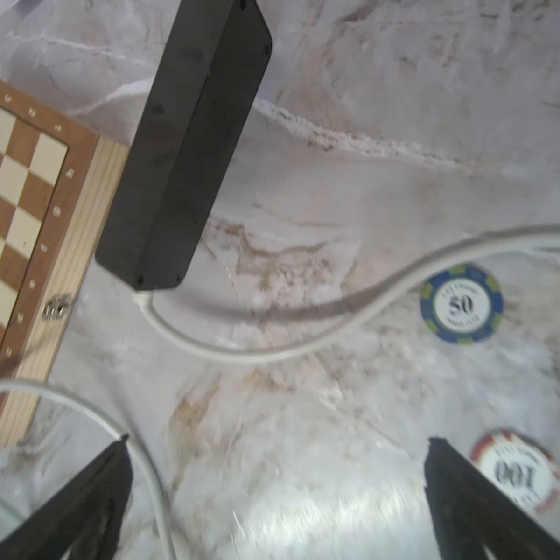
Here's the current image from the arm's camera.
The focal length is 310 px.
**Question:** Gripper needs to face the wooden folding chessboard near x=35, y=170. What's the shift across and up/down? Write numbers in words.
**Answer:** seventeen centimetres to the left, then five centimetres up

**Question:** Figure out the three-component gripper-frame offset to the white poker chip near x=511, y=459. Write numbers in words.
**Answer:** twelve centimetres to the right, then seven centimetres down, then five centimetres forward

**Question:** Horizontal alignment with the blue poker chip near x=461, y=298 requires moving which way, left or right?
**Answer:** right

**Question:** In gripper-forward terms, how far away is the wooden folding chessboard near x=35, y=170 from the tips? Write numbers in words.
**Answer:** sixteen centimetres

